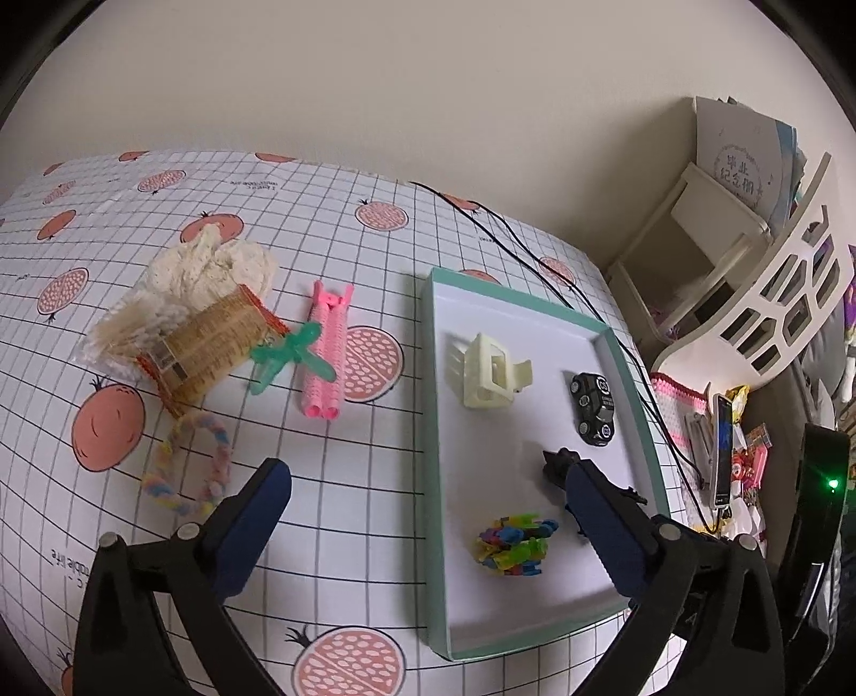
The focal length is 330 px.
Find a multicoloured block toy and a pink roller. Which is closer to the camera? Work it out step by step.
Multicoloured block toy: at (512, 547), depth ≈ 16.2 cm
Pink roller: at (322, 397), depth ≈ 19.1 cm
Compare the depths: 16.2 < 19.1
Closer to the camera: multicoloured block toy
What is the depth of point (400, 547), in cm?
17.6
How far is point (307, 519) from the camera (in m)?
0.167
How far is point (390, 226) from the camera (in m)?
0.353
